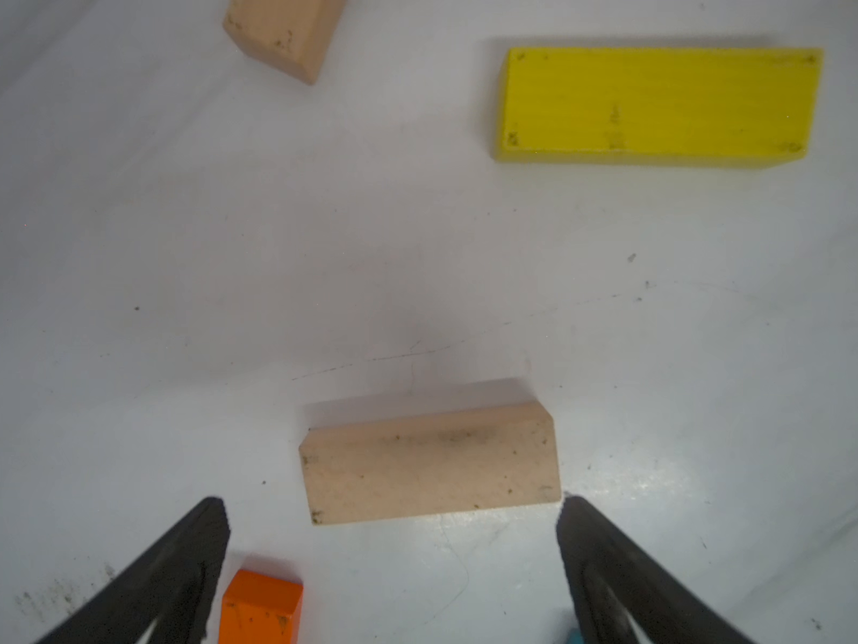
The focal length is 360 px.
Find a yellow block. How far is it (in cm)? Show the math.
Position in the image: (594, 106)
Edge pixels: (500, 106), (813, 107)
Size in the image = sqrt((813 - 500)^2 + (107 - 106)^2) = 313 px
Real size: about 9.0 cm
Depth = focal length * real size / size in the image = 360 * 9.0 / 313 = 10.4 cm
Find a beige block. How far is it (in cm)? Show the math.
Position in the image: (469, 460)
Edge pixels: (304, 481), (556, 450)
Size in the image = sqrt((556 - 304)^2 + (481 - 450)^2) = 254 px
Real size: about 8.7 cm
Depth = focal length * real size / size in the image = 360 * 8.7 / 254 = 12.3 cm
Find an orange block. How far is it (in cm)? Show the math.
Position in the image: (261, 613)
Edge pixels: (222, 606), (299, 615)
Size in the image = sqrt((299 - 222)^2 + (615 - 606)^2) = 78 px
Real size: about 3.0 cm
Depth = focal length * real size / size in the image = 360 * 3.0 / 78 = 13.8 cm
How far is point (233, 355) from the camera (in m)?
0.141
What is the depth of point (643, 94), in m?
0.107
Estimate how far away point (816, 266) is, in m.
0.120
